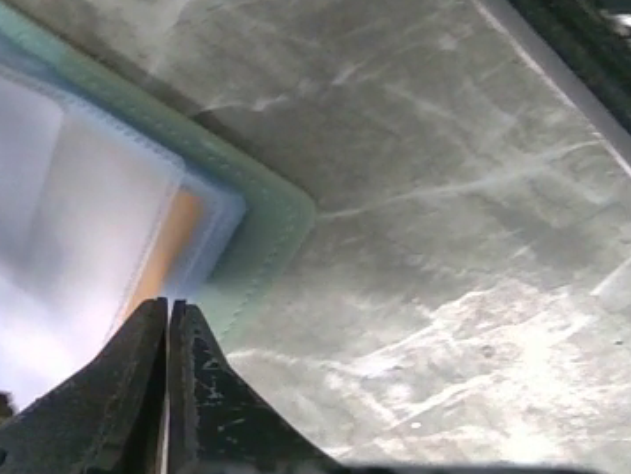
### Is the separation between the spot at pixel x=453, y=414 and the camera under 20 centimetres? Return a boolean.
True

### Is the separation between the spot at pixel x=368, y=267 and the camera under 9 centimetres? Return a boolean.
False

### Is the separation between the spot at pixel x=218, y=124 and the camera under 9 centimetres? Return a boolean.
False

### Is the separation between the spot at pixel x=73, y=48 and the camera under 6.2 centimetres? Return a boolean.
False

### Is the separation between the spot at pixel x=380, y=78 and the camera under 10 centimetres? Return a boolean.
False

